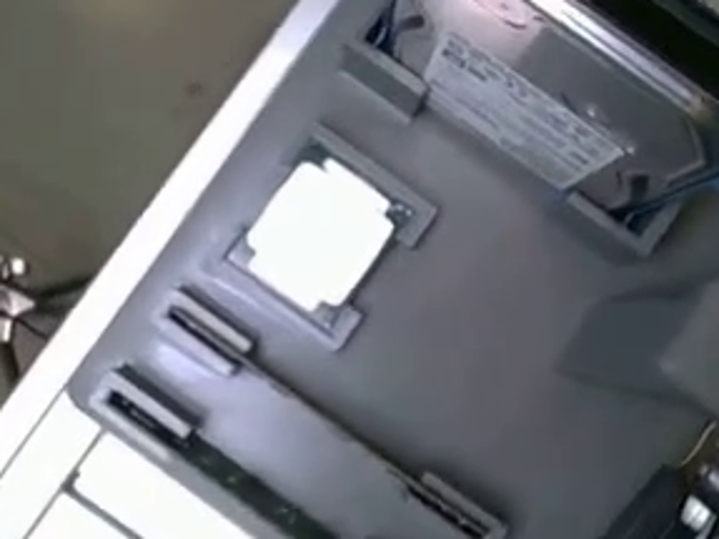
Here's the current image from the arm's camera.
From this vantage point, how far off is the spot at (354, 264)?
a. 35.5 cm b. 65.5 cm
a. 35.5 cm
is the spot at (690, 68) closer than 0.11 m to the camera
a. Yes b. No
b. No
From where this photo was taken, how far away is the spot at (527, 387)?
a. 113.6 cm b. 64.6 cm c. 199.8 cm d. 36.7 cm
d. 36.7 cm
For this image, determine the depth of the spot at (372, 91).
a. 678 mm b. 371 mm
b. 371 mm
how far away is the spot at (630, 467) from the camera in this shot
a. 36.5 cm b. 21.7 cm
a. 36.5 cm
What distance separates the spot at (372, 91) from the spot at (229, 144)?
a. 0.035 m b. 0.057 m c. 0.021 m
b. 0.057 m
